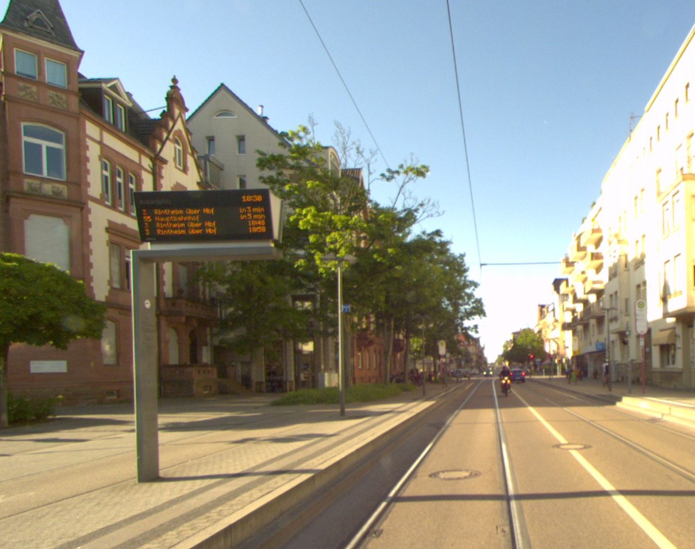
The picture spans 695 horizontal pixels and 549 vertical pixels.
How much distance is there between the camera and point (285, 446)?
405 inches

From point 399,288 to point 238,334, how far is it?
45.2 ft

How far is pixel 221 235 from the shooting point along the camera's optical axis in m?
6.99

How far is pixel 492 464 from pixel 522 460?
605 mm

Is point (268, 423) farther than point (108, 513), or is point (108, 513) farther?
point (268, 423)

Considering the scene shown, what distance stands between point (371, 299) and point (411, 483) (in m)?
20.3

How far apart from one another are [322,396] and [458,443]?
41.4ft

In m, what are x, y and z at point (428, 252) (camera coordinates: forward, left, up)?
(21.94, -3.44, 0.93)

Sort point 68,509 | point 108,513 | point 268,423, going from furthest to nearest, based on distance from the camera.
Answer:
point 268,423 → point 68,509 → point 108,513

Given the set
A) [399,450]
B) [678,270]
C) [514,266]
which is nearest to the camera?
[399,450]

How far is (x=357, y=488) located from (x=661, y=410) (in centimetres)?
1052

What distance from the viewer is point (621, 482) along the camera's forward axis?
6173 millimetres

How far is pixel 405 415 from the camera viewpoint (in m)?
14.7

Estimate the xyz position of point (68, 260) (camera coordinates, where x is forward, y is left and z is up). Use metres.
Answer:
(27.10, 11.29, 0.27)

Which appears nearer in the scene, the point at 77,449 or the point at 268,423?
the point at 77,449

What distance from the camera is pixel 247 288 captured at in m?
36.7

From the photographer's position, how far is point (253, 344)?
3570 centimetres

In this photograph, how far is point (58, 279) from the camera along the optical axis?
18.8 m

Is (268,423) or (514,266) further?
(514,266)

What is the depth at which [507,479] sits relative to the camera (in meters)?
7.08

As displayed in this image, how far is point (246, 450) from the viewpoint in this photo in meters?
10.3

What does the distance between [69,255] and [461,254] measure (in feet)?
135

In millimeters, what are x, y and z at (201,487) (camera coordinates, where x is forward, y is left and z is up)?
(6998, 1781, -2701)
